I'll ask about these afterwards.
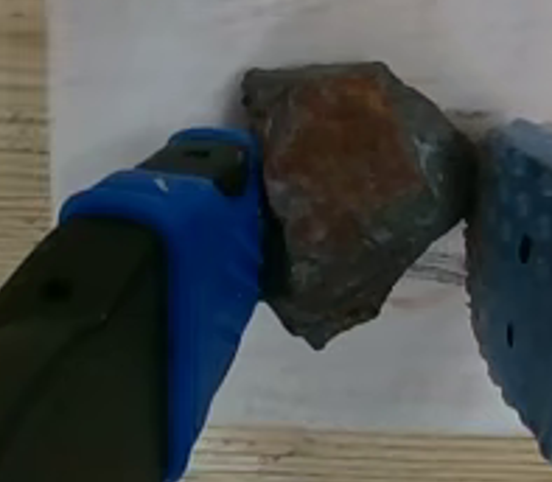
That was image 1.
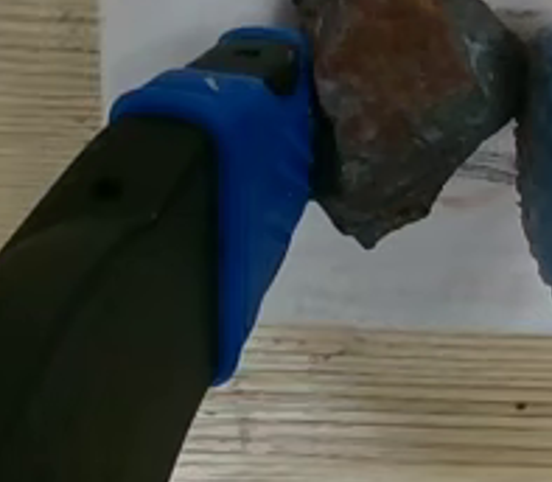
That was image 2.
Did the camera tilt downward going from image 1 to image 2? Yes
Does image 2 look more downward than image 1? Yes
